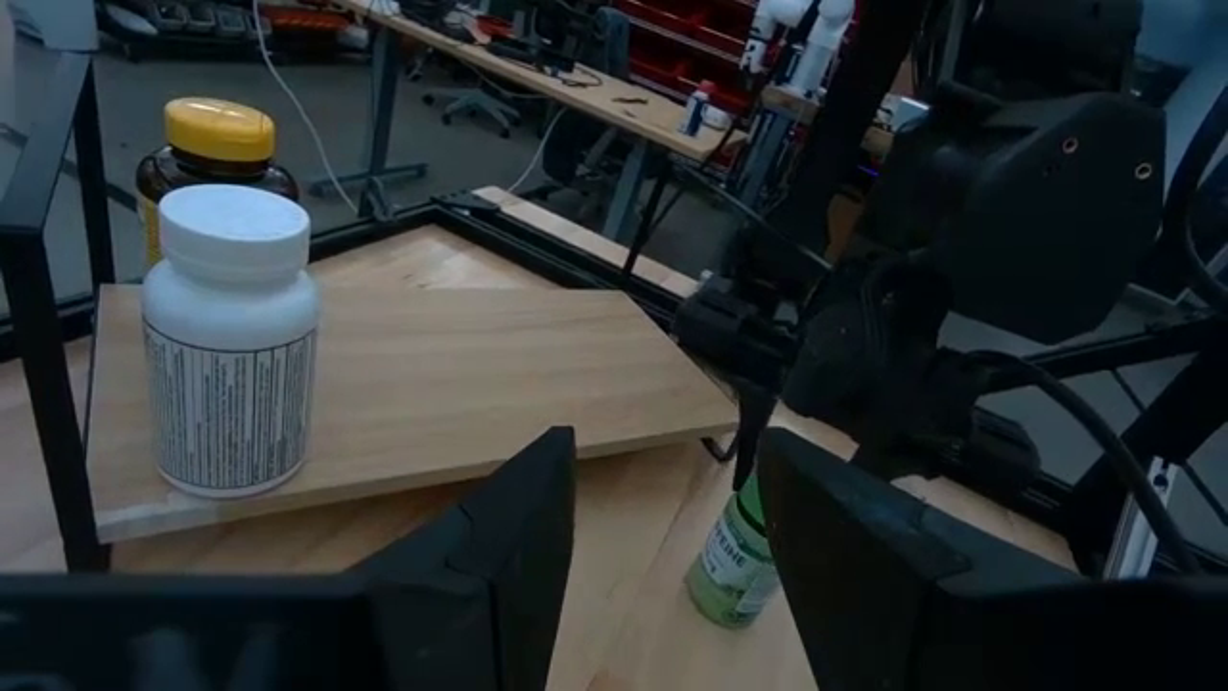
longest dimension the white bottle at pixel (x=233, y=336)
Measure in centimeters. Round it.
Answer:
14 centimeters
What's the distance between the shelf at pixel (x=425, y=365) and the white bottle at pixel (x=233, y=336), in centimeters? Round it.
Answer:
18 centimeters
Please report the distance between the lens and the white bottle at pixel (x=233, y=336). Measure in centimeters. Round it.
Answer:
24 centimeters
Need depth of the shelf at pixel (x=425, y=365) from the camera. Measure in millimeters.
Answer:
411 millimeters
